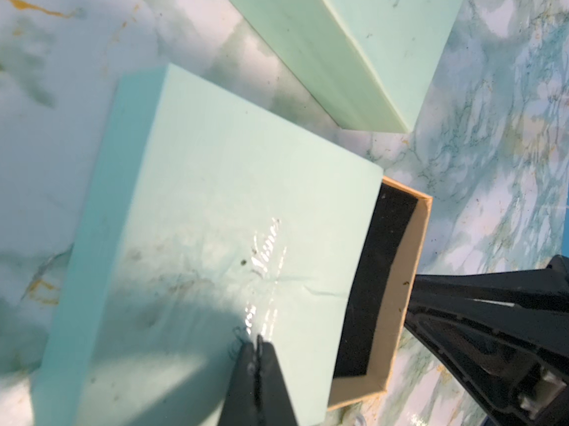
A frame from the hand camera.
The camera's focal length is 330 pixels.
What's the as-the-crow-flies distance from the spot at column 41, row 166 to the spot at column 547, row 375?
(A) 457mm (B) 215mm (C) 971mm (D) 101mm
B
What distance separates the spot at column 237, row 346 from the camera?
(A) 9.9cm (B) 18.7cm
A
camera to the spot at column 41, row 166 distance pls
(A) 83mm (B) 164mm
A
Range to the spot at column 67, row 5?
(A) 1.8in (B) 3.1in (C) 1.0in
B
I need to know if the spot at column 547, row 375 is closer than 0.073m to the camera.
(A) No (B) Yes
A
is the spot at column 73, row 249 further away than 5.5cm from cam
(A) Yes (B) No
A
